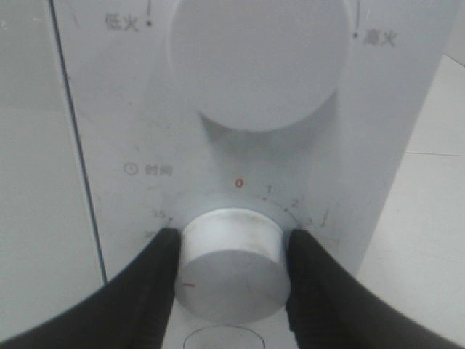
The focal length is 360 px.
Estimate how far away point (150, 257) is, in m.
0.093
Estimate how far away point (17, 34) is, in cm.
8.8
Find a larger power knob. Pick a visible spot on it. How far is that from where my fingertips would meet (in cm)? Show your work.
Where the fingertips would meet: at (233, 255), depth ≈ 12.0 cm
Larger power knob: at (254, 59), depth ≈ 7.3 cm
Forward = object depth − fingertip depth = 7.3 − 12.0 = -4.7 cm
Right of the fingertips ≈ 0.4 cm
Down from the fingertips ≈ -5.2 cm
Distance = √(forward² + right² + down²) = √((-4.7)² + 0.4² + (-5.2)²) = 7.0 cm
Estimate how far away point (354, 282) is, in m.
0.089
